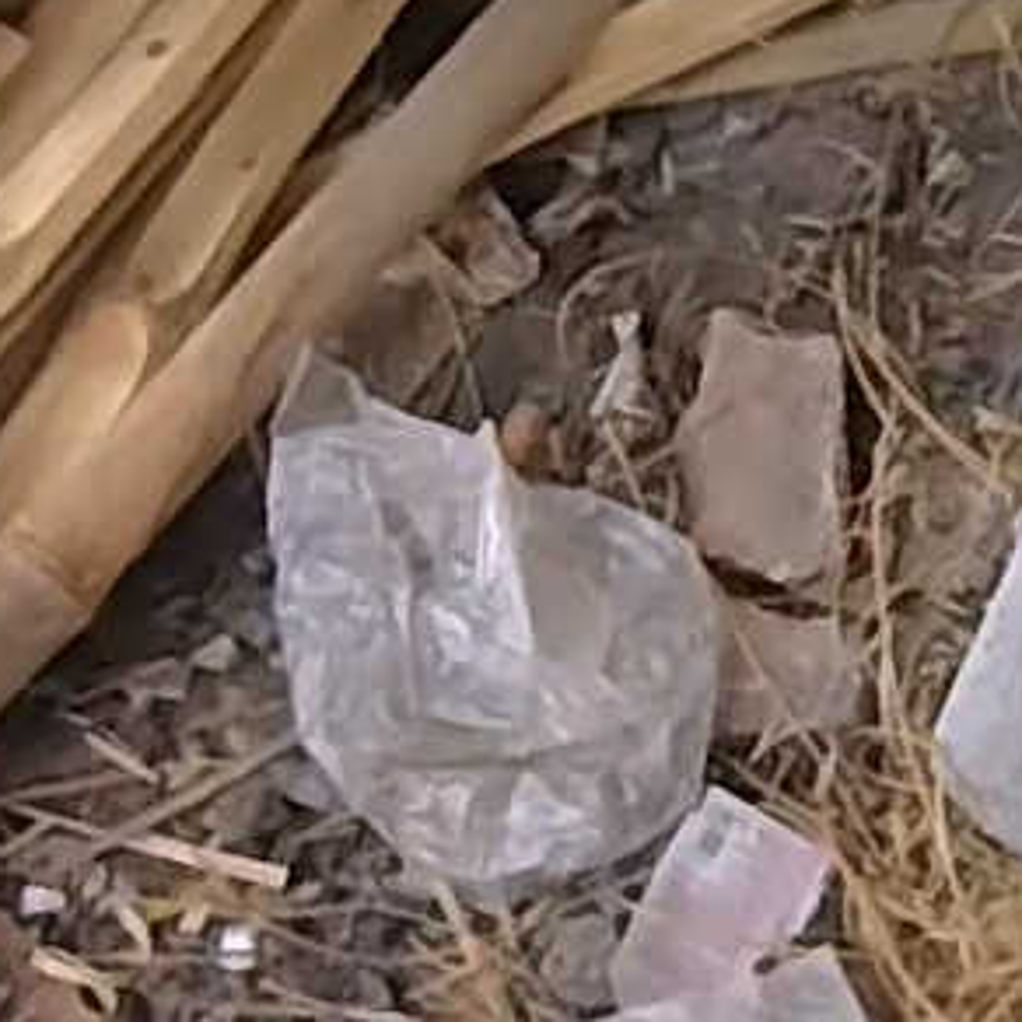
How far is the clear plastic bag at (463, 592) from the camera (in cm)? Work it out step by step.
Edges: (484, 427), (487, 899)
Physical size ≈ 18.2 cm
Size in pixels = √((487 − 484)² + (899 − 427)²) = 472 px
Focal length ≈ 2000 px
Distance = focal length × physical size ÷ size in pixels = 2000 × 18.2 ÷ 472 = 77.1 cm
